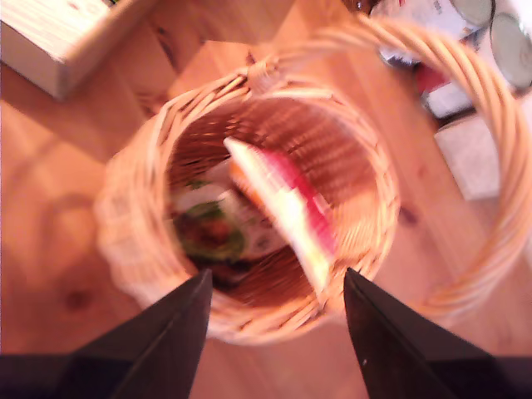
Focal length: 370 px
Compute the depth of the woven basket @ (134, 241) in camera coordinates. The depth is 21.5 centimetres.
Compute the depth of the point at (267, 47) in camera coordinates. The depth is 42.2 centimetres.
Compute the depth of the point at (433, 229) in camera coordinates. The depth is 51.5 centimetres.
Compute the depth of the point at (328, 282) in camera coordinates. The depth is 27.3 centimetres.
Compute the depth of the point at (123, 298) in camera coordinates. The depth is 30.9 centimetres.
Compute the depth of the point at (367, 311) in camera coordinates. The depth is 10.6 centimetres.
